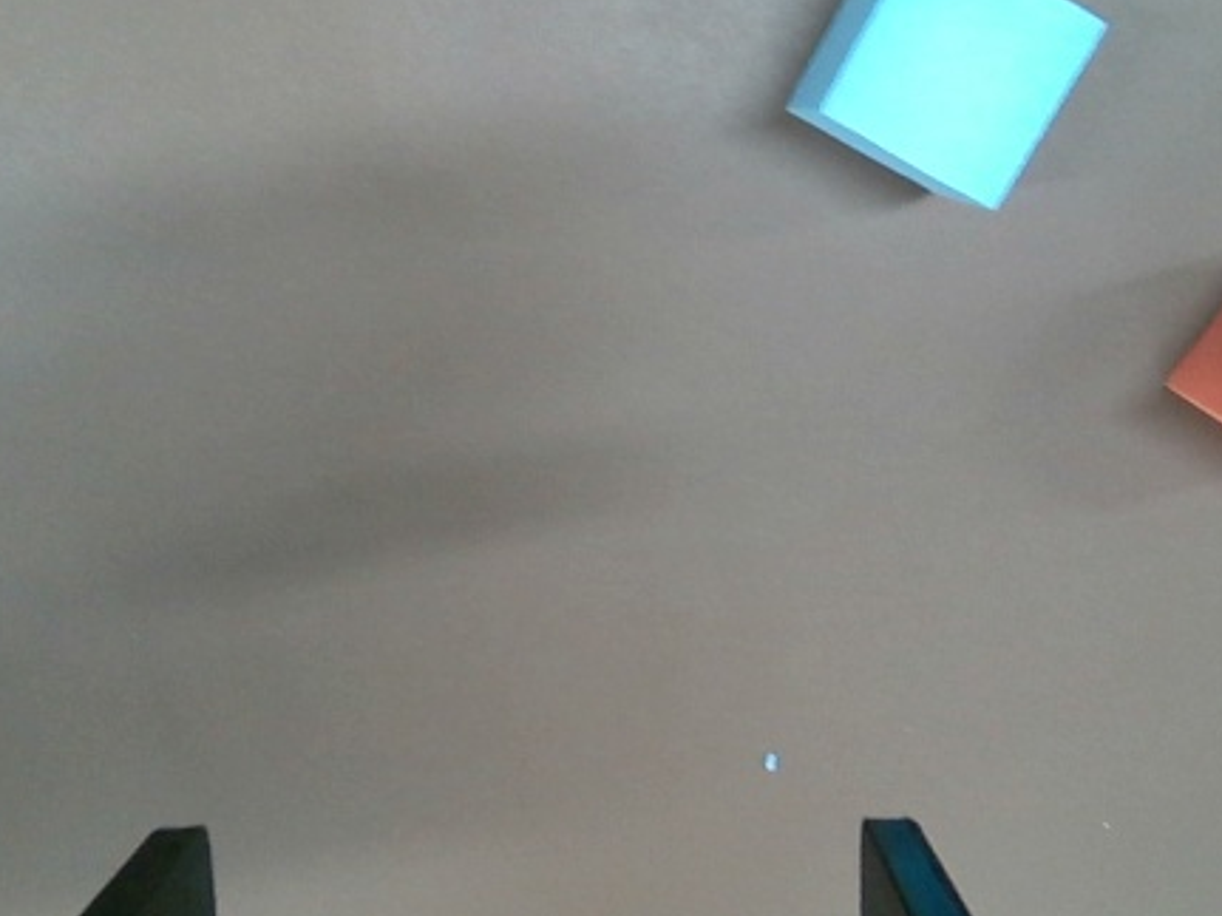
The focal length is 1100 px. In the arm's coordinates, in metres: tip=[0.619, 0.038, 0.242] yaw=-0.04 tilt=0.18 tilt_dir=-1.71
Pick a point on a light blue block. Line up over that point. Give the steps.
Light blue block: pixel (951, 58)
Spot straight below the gripper: (584, 407)
Offset right in the image ≈ 0.106 m
Offset up in the image ≈ 0.116 m
Image right, in the arm's axes = (cos(yaw), sin(yaw)) = (cos(-0.04), sin(-0.04)) = (0.999, -0.040)
Image up, in the arm's axes = (-sin(yaw), cos(yaw)) = (0.040, 0.999)
Move = offset right × image right + offset up × image up = 0.106 × (0.999, -0.040) + 0.116 × (0.040, 0.999) = (0.111, 0.112) m
New position = tip + move = (0.619, 0.038) + (0.111, 0.112) = (0.730, 0.150) m
Distance to move = √(0.111² + 0.112²) = 0.158 m
Lined up before moving (within 0.02 m)? 0.158 ≥ 0.02, so no
